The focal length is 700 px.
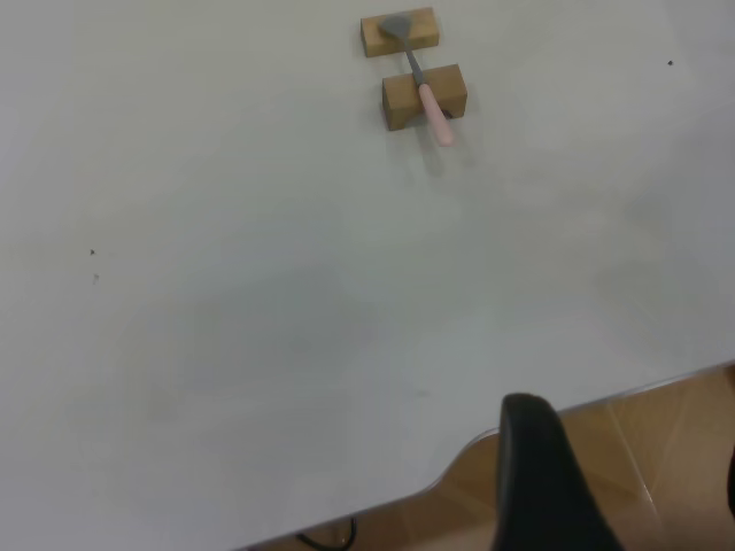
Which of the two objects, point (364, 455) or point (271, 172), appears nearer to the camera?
point (364, 455)

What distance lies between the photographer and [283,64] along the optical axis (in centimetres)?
57.0

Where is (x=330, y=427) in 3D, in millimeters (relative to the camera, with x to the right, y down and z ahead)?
(-28, 91, 444)

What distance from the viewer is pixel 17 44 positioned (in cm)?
58.6

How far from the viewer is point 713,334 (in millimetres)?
465

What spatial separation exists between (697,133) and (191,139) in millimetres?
382

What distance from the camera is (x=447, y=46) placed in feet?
1.88

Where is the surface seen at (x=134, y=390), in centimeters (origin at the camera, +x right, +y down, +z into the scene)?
(-15.5, 6.9, 45.7)

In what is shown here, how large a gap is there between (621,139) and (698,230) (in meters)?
0.09

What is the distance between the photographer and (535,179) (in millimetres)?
518

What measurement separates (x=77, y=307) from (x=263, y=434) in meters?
0.16

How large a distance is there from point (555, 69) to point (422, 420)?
30.3 centimetres

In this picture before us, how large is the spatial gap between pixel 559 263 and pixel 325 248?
0.537 ft

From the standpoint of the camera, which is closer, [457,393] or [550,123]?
[457,393]

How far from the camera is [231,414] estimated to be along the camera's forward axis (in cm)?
44.8

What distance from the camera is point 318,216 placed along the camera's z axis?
1.671 feet

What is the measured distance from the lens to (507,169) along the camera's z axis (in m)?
0.52

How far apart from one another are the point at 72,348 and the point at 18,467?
0.08 meters

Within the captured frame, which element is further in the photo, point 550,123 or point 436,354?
point 550,123

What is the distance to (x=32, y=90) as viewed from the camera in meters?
0.56

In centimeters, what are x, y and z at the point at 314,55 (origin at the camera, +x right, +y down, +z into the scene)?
(-5.0, -18.6, 57.3)
